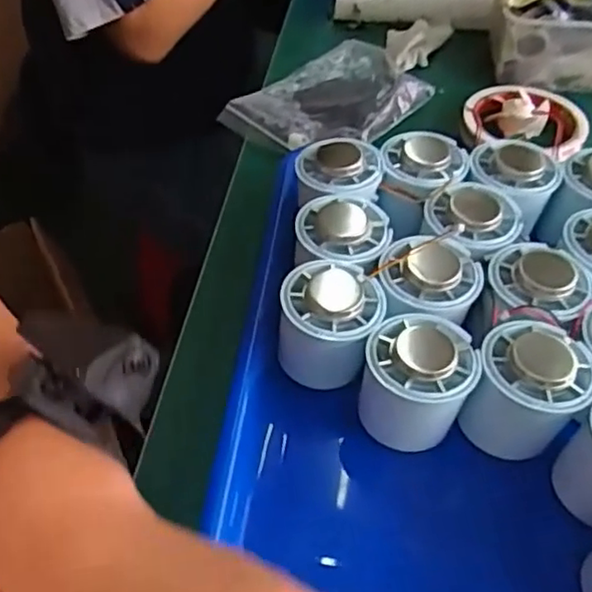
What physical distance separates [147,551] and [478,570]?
0.214 meters

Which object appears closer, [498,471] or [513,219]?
[498,471]

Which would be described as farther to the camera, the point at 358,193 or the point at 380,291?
the point at 358,193

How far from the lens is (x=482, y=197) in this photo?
38.5cm

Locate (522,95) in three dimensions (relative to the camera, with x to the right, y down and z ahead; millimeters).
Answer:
(178, -155, 546)

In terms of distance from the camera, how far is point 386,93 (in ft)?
1.707

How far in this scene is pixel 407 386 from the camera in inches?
11.89

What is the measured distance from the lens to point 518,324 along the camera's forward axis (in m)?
0.334

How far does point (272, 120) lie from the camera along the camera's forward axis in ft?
1.662

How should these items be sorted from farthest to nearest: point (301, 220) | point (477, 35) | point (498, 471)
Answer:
1. point (477, 35)
2. point (301, 220)
3. point (498, 471)

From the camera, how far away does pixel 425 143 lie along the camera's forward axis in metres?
0.437

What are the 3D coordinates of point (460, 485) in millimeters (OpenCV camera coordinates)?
(88, 105, 340)

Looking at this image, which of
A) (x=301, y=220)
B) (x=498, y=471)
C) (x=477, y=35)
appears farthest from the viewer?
(x=477, y=35)

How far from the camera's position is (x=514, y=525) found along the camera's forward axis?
12.87 inches

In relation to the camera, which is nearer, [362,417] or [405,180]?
[362,417]

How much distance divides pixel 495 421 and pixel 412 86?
31.9cm

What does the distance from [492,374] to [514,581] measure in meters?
0.109

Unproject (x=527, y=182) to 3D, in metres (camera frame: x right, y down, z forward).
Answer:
(0.138, -0.065, 0.407)

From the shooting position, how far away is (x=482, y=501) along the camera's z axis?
1.098ft

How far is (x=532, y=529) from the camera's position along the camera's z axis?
12.73 inches

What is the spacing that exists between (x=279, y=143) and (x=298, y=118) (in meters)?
0.024

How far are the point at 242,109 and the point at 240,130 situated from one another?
0.051 feet

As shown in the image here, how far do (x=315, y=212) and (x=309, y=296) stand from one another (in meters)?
0.067
